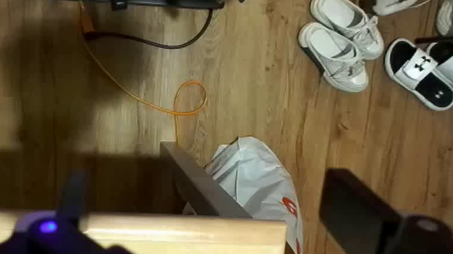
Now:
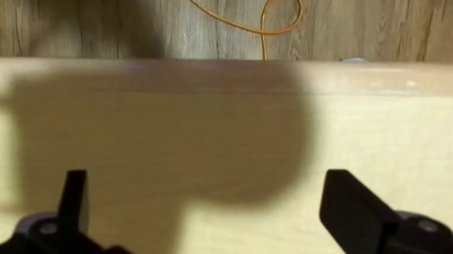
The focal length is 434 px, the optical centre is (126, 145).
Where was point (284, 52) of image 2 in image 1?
[192, 129]
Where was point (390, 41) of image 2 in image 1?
[275, 123]
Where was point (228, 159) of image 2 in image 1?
out of view
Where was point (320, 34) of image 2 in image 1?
[222, 116]
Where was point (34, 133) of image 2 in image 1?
out of view
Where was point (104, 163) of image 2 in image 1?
out of view
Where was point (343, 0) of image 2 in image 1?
[239, 90]
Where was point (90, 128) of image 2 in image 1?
out of view
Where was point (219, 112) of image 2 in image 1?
hidden
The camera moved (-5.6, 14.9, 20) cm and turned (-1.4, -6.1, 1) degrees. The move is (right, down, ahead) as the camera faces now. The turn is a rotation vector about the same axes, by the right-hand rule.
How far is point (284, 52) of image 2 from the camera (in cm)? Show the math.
Same point in image 1: (192, 129)
Lens distortion: small
With the camera's turn undone = (192, 129) rotated by (1.4, 6.1, -1) degrees = (240, 116)
Parallax in y = 116 - 52 = 64 px
Pixels from centre = 116 - 145 = -29 px
Depth = (focal length * move down - pixels from centre * move ahead) / parallax = (434 * 14.9 - (-29) * 20) / 64 = (6466.6 - (-580)) / 64 = 7046.6 / 64 = 110.1 cm
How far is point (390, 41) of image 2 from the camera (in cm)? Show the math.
Same point in image 1: (275, 123)
Lens distortion: small
With the camera's turn undone = (275, 123) rotated by (1.4, 6.1, -1) degrees = (329, 108)
Parallax in y = 108 - 41 = 67 px
Pixels from centre = 108 - 145 = -37 px
Depth = (focal length * move down - pixels from centre * move ahead) / parallax = (434 * 14.9 - (-37) * 20) / 67 = (6466.6 - (-740)) / 67 = 7206.6 / 67 = 107.6 cm
